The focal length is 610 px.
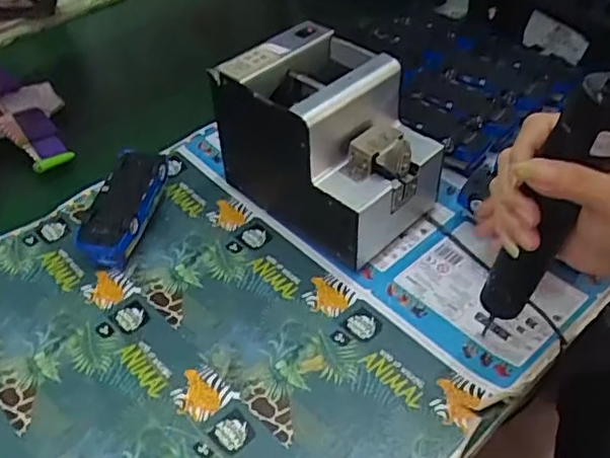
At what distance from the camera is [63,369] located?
0.500 meters

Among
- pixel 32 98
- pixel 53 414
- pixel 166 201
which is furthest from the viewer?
pixel 32 98

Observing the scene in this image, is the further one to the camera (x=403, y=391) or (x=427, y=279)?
(x=427, y=279)

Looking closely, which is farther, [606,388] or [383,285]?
[606,388]

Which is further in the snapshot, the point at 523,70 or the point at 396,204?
the point at 523,70

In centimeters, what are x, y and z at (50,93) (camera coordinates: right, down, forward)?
(-33.0, -17.5, 78.5)

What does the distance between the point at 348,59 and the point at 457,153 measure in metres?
0.148

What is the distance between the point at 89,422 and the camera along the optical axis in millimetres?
463

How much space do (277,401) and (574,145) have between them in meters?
0.283

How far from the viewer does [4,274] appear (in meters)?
0.576

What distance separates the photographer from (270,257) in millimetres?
579

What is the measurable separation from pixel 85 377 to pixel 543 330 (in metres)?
0.379

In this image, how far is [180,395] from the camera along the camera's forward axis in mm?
479

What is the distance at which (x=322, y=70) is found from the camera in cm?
60.4

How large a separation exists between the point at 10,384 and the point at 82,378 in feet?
0.188

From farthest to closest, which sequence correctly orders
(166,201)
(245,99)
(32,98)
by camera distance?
(32,98) → (166,201) → (245,99)

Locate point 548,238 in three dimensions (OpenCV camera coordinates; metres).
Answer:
(0.160, 0.006, 0.398)

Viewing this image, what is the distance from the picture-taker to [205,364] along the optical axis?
498 mm

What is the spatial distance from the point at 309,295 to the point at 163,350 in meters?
0.134

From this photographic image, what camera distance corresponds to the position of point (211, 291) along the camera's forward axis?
1.827 feet

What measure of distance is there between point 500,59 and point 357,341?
39.1 centimetres

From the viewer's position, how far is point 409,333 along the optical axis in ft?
1.685

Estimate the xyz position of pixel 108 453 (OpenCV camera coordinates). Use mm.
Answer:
(-145, 166, 447)
